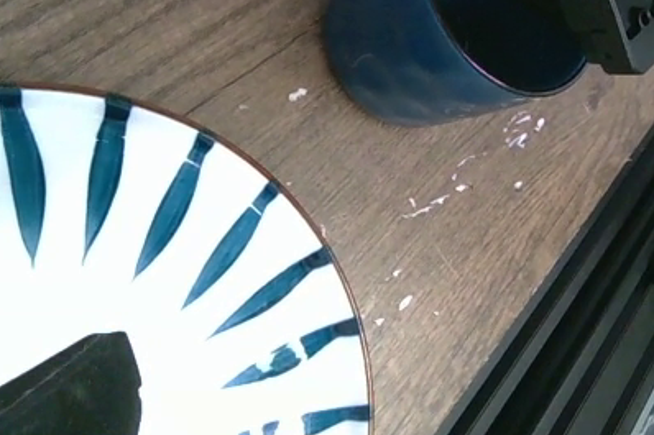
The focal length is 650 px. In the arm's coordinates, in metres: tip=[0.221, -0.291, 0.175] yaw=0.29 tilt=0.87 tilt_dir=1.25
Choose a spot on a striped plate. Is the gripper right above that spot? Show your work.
Striped plate: pixel (45, 219)
Going straight down, the gripper lands at: (177, 330)
Error right in the picture ≈ -0.040 m
Error up in the picture ≈ 0.032 m
Picture right, in the arm's axes = (cos(yaw), sin(yaw)) = (cos(0.29), sin(0.29)) = (0.958, 0.286)
Picture up, in the arm's axes = (-sin(yaw), cos(yaw)) = (-0.286, 0.958)
Move = error right × picture right + error up × picture up = -0.040 × (0.958, 0.286) + 0.032 × (-0.286, 0.958) = (-0.047, 0.019) m
New position = tip + move = (0.221, -0.291) + (-0.047, 0.019) = (0.174, -0.272) m
Distance to move = √((-0.047)² + 0.019²) = 0.051 m
Lined up (within 0.02 m)? 0.051 ≥ 0.02, so no
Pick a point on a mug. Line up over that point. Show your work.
Mug: pixel (436, 41)
Going straight down, the gripper lands at: (177, 330)
Error right in the picture ≈ 0.072 m
Error up in the picture ≈ 0.097 m
Picture right, in the arm's axes = (cos(yaw), sin(yaw)) = (cos(0.29), sin(0.29)) = (0.958, 0.286)
Picture up, in the arm's axes = (-sin(yaw), cos(yaw)) = (-0.286, 0.958)
Move = error right × picture right + error up × picture up = 0.072 × (0.958, 0.286) + 0.097 × (-0.286, 0.958) = (0.041, 0.114) m
New position = tip + move = (0.221, -0.291) + (0.041, 0.114) = (0.262, -0.177) m
Distance to move = √(0.041² + 0.114²) = 0.121 m
Lined up to begin with (within 0.02 m)? 0.121 ≥ 0.02, so no
